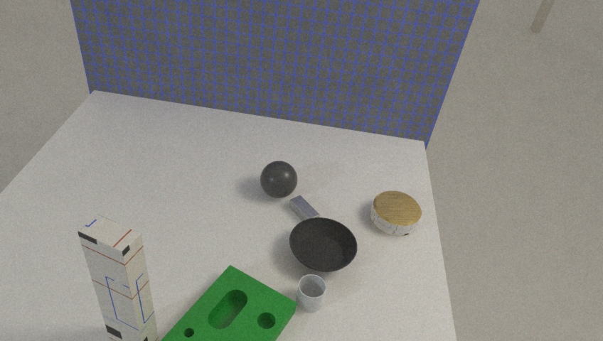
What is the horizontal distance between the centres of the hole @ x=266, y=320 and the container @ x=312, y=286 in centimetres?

8.0 cm

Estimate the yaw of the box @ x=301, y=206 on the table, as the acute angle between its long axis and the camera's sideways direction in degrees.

53 deg

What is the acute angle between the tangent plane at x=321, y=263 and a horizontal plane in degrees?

0 deg

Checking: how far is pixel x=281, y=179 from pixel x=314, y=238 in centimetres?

11.5 cm

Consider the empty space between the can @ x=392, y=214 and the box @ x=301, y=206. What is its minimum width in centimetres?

9.4 cm

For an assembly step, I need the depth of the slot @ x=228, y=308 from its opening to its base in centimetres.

2.3 cm

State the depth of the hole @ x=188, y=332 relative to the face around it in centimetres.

2.0 cm

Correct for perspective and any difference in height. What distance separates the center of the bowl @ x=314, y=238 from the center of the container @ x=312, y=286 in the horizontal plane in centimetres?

8.9 cm

